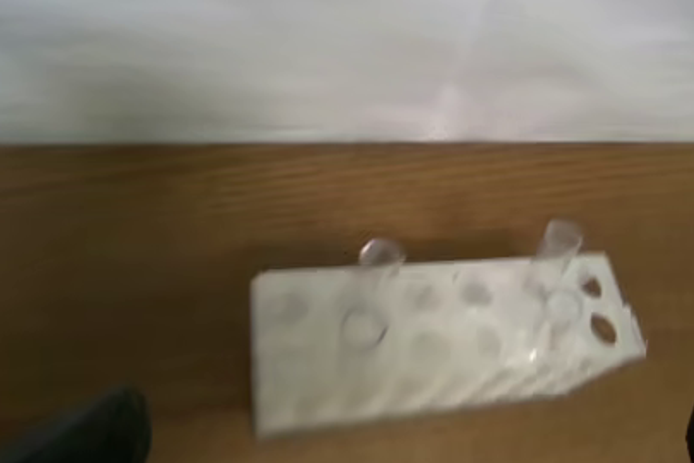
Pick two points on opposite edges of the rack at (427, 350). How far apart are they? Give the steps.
Physical span ≈ 18.5 cm
Edge pixels: (255, 355), (635, 317)
Apparent span = √((635 − 255)² + (355 − 317)²) = 382 px
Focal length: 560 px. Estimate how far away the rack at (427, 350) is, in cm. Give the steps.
Distance from the camera = focal length × physical span ÷ apparent span = 560 × 18.5 ÷ 382 = 27.1 cm
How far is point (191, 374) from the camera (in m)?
0.30
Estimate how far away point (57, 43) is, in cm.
29.1
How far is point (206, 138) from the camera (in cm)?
37.3
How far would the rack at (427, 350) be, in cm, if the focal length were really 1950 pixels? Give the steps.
Distance from the camera = focal length × physical span ÷ apparent span = 1950 × 18.5 ÷ 382 = 94.4 cm
